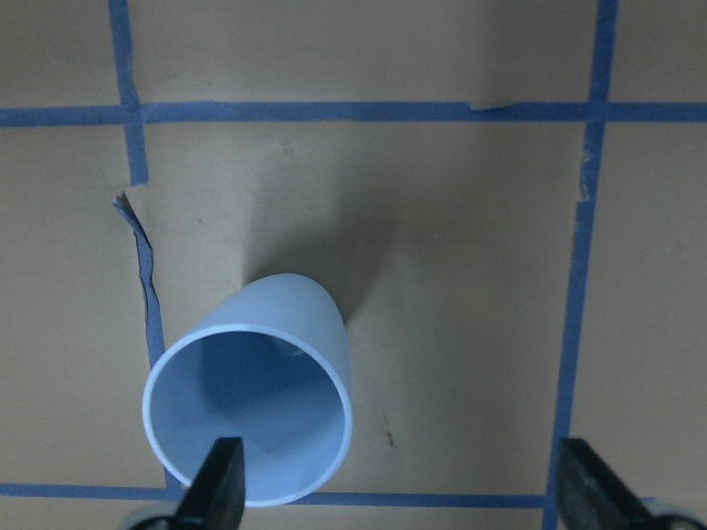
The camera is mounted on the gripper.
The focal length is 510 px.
Question: What depth does the camera see pixel [512, 420] at in centimeters? Leave out the unit.
Answer: 30.7

Question: Can you tell how far pixel [73, 103] is from the camera in centimeters? Leave out the unit.
Answer: 26.4

Question: Is the separation between pixel [634, 130] and the camera under 63 cm?
Answer: Yes.

Question: Is it pixel [243, 231] or pixel [162, 417] that's farther from the camera?
Answer: pixel [243, 231]

Question: Please determine how far apart pixel [615, 195] and pixel [243, 231] are. Report lengths in centimeters. Leave out the unit.
Answer: 19.9

Question: How far does the camera sit from pixel [458, 220] in centimeters? Leave out the unit.
Answer: 27.5

Question: From where this photo was taken, how far away is pixel [615, 195] in centimeters? Leave out the unit.
Answer: 26.9

